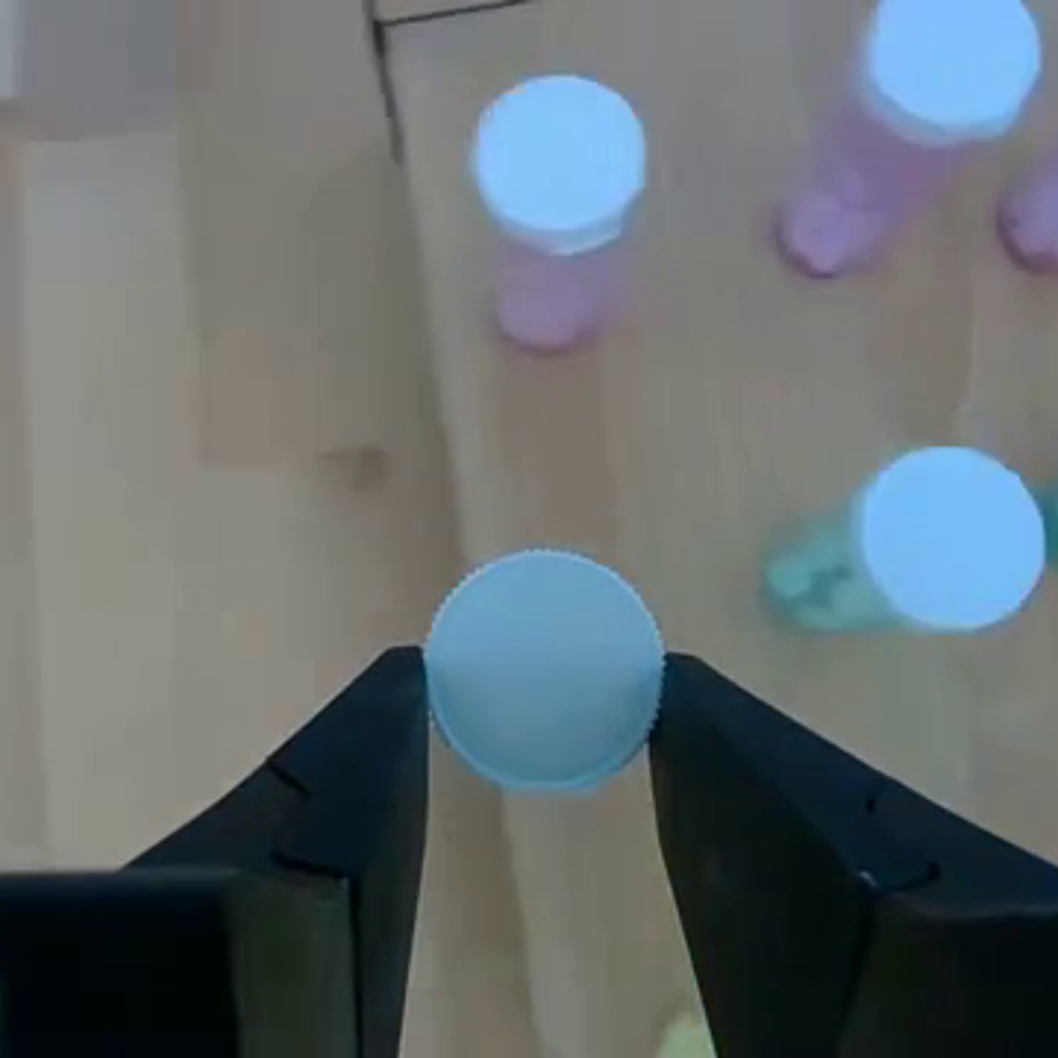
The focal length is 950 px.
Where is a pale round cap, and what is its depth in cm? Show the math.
Position in the image: (545, 650)
Endpoints: (543, 553), (543, 789)
Span in pixels = 789 - 553 = 236 px
True span ~ 2.5 cm
Depth = focal length * true span / span in pixels = 950 * 2.5 / 236 = 10.1 cm
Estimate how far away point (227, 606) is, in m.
0.247
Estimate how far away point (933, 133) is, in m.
0.148
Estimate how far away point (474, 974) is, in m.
0.230
